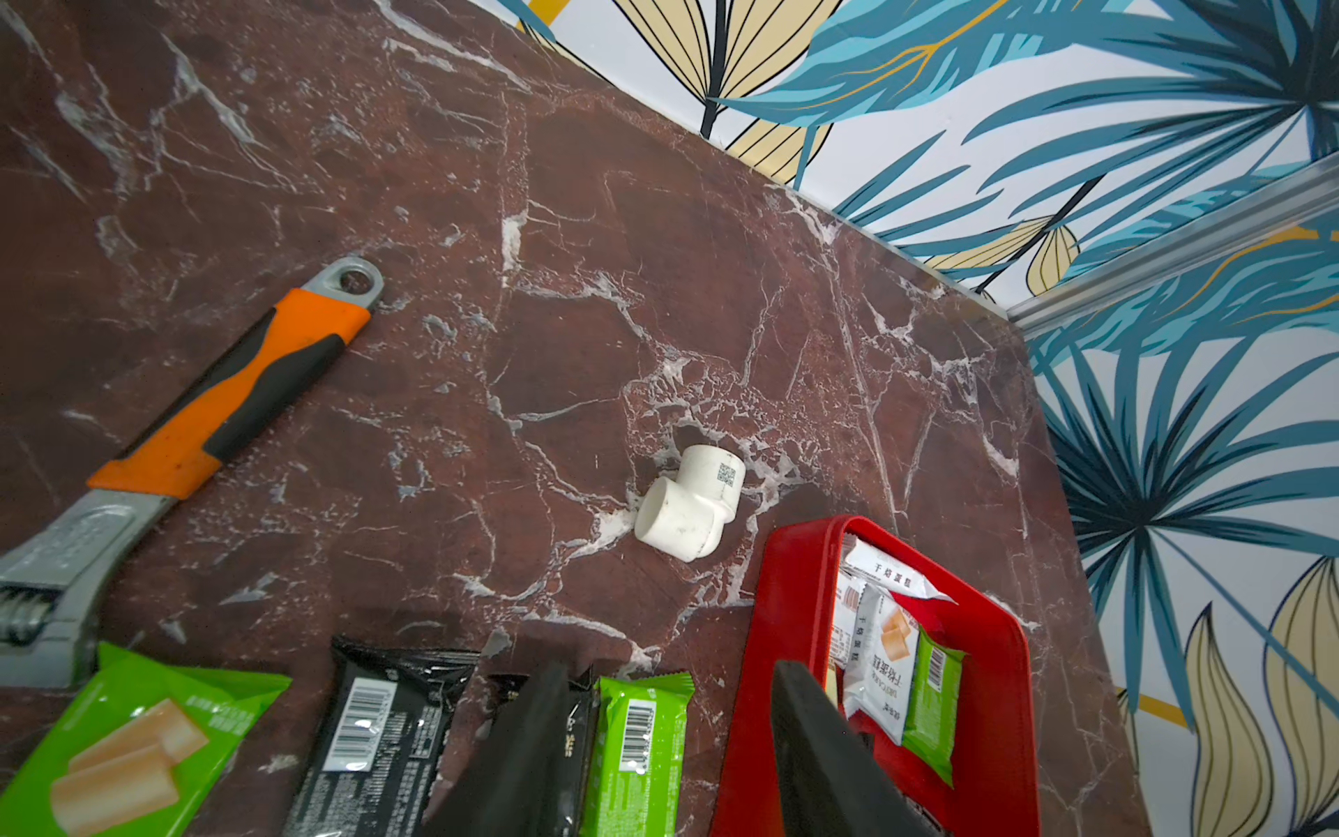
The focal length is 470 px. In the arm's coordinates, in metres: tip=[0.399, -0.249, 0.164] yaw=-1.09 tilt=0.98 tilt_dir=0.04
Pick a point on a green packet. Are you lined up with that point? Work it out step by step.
Green packet: at (637, 731)
Where the gripper would land if it went straight down: (493, 648)
Gap right in the picture ≈ 0.065 m
Gap up in the picture ≈ -0.034 m
Picture right, in the arm's axes = (cos(yaw), sin(yaw)) = (cos(-1.09), sin(-1.09)) = (0.462, -0.887)
Picture up, in the arm's axes = (-sin(yaw), cos(yaw)) = (0.887, 0.462)
Move = gap right × picture right + gap up × picture up = 0.065 × (0.462, -0.887) + (-0.034) × (0.887, 0.462) = (0.000, -0.073) m
Target = tip + move = (0.399, -0.249) + (0.000, -0.073) = (0.399, -0.322) m
Distance to move = √(0.000² + (-0.073)²) = 0.073 m
Lined up (within 0.02 m)? 0.073 ≥ 0.02, so no
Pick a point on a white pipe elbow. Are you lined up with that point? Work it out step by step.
White pipe elbow: at (689, 508)
Where the gripper would land if it went straight down: (493, 648)
Gap right in the picture ≈ 0.081 m
Gap up in the picture ≈ 0.060 m
Picture right, in the arm's axes = (cos(yaw), sin(yaw)) = (cos(-1.09), sin(-1.09)) = (0.462, -0.887)
Picture up, in the arm's axes = (-sin(yaw), cos(yaw)) = (0.887, 0.462)
Move = gap right × picture right + gap up × picture up = 0.081 × (0.462, -0.887) + 0.060 × (0.887, 0.462) = (0.091, -0.044) m
Target = tip + move = (0.399, -0.249) + (0.091, -0.044) = (0.490, -0.293) m
Distance to move = √(0.091² + (-0.044)²) = 0.101 m
Lined up (within 0.02 m)? 0.101 ≥ 0.02, so no
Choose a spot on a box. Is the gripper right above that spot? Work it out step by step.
Box: at (790, 579)
Where the gripper would land if it went straight down: (493, 648)
Gap right in the picture ≈ 0.152 m
Gap up in the picture ≈ 0.030 m
Picture right, in the arm's axes = (cos(yaw), sin(yaw)) = (cos(-1.09), sin(-1.09)) = (0.462, -0.887)
Picture up, in the arm's axes = (-sin(yaw), cos(yaw)) = (0.887, 0.462)
Move = gap right × picture right + gap up × picture up = 0.152 × (0.462, -0.887) + 0.030 × (0.887, 0.462) = (0.097, -0.121) m
Target = tip + move = (0.399, -0.249) + (0.097, -0.121) = (0.496, -0.370) m
Distance to move = √(0.097² + (-0.121)²) = 0.155 m
Lined up (within 0.02 m)? 0.155 ≥ 0.02, so no
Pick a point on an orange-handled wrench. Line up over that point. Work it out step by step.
Orange-handled wrench: at (217, 405)
Where the gripper would land if it went straight down: (493, 648)
Gap right in the picture ≈ -0.113 m
Gap up in the picture ≈ 0.082 m
Picture right, in the arm's axes = (cos(yaw), sin(yaw)) = (cos(-1.09), sin(-1.09)) = (0.462, -0.887)
Picture up, in the arm's axes = (-sin(yaw), cos(yaw)) = (0.887, 0.462)
Move = gap right × picture right + gap up × picture up = -0.113 × (0.462, -0.887) + 0.082 × (0.887, 0.462) = (0.021, 0.138) m
Target = tip + move = (0.399, -0.249) + (0.021, 0.138) = (0.420, -0.111) m
Distance to move = √(0.021² + 0.138²) = 0.140 m
Already lined up (within 0.02 m)? 0.140 ≥ 0.02, so no
